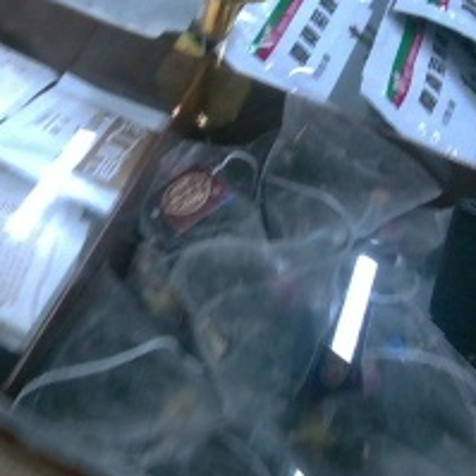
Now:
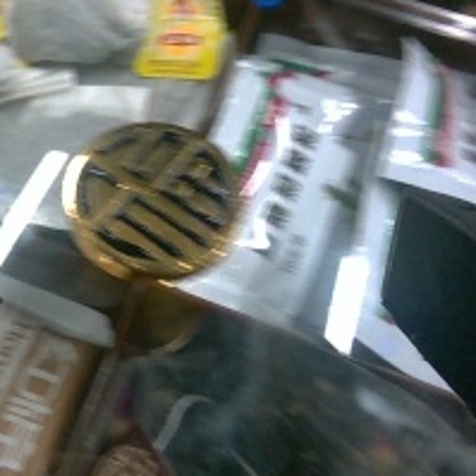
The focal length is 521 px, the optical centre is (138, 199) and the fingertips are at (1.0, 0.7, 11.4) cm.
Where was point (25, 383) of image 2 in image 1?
[110, 141]
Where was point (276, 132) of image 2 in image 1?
out of view
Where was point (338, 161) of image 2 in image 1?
[359, 14]
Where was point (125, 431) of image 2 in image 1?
[186, 168]
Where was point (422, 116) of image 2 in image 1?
out of view
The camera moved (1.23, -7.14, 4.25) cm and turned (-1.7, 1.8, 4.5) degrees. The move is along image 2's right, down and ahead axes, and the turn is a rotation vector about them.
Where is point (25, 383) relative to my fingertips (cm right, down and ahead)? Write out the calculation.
Match in image 1: (110, 141)
Lens distortion: small
With the camera's turn undone = (110, 141) rotated by (1.7, -1.8, -4.5) degrees = (88, 128)
Shift in y = 128 - 383 = -255 px
Pixels from centre = 128 - 199 = -71 px
Depth = (focal length * move down - pixels from centre * move ahead) / shift = (521 * (-7.14) - (-71) * 4.25) / (-255) = (-3719.94 - (-301.75)) / (-255) = -3418.19 / (-255) = 13.4 cm
Right of the camera = (x - centre x) * depth / focal length = (25 - 138) * 13.4 / 521 = -2.9 cm
Down from the camera = (y - centre y) * depth / focal length = (383 - 199) * 13.4 / 521 = 4.7 cm
Offset = (right, down, depth) - fingertips = (-2.9, 4.7, 13.4) - (1.0, 0.7, 11.4) = (-3.9, 4.0, 2.0) cm
Would the fingertips close on that exact spot? no
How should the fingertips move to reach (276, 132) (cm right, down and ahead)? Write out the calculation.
Match in image 1: out of view, so can't triangulate
Depth ~ 15.0 cm
Right of the camera = (x - centre x) * depth / focal length = (276 - 138) * 15.0 / 521 = 4.0 cm
Down from the camera = (y - centre y) * depth / focal length = (132 - 199) * 15.0 / 521 = -1.9 cm
Offset = (right, down, depth) - fingertips = (4.0, -1.9, 15.0) - (1.0, 0.7, 11.4) = (3.0, -2.6, 3.6) cm
Would the fingertips close on that exact spot? no
